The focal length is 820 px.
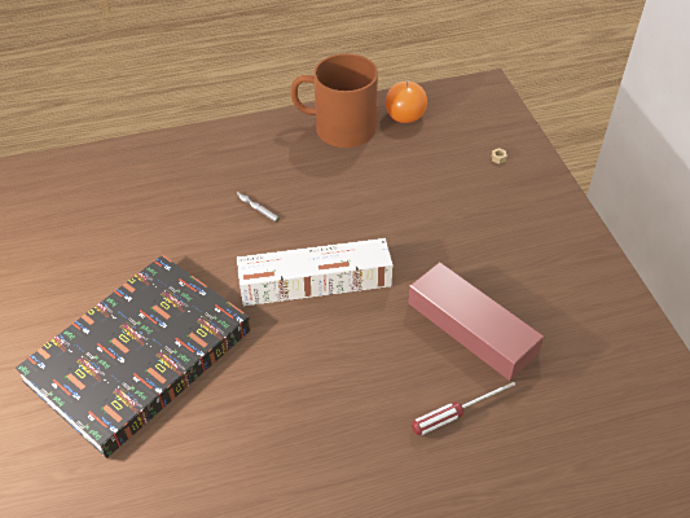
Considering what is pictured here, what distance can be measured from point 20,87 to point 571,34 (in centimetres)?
167.6

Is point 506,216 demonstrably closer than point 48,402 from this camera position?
No

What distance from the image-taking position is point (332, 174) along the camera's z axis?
3.770 ft

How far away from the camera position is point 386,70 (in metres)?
2.441

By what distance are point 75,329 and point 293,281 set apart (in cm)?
25.8

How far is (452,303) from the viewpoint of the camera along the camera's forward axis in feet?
3.118

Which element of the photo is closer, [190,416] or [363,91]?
[190,416]

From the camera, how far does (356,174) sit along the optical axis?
3.768 ft

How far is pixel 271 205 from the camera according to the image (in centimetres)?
110.9

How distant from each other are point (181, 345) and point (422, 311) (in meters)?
0.286

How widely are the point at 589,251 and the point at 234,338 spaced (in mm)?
463

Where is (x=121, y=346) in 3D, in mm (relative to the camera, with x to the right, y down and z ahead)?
(-254, 99, 922)

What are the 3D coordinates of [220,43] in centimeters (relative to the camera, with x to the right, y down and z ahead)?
(-38.6, -66.9, 254.1)

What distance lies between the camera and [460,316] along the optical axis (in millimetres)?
938

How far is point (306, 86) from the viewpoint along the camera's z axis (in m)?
2.395

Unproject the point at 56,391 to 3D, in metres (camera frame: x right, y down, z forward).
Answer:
(-0.315, 0.145, 0.883)

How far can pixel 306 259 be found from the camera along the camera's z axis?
98.8 centimetres

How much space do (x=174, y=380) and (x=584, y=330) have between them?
478 mm

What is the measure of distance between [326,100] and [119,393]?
495mm

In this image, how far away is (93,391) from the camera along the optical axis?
88.3 cm

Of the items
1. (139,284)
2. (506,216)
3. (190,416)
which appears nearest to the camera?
(190,416)

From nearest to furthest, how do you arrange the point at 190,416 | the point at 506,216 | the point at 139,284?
the point at 190,416, the point at 139,284, the point at 506,216
